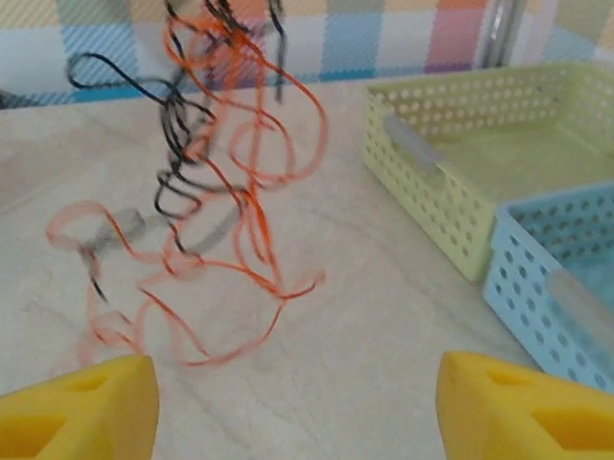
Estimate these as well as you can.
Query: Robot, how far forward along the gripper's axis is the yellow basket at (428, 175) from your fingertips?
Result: 31.7 cm
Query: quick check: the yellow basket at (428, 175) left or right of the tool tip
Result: Right
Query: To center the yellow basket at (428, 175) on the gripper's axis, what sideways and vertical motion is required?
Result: Right 11.1 cm; down 11.0 cm
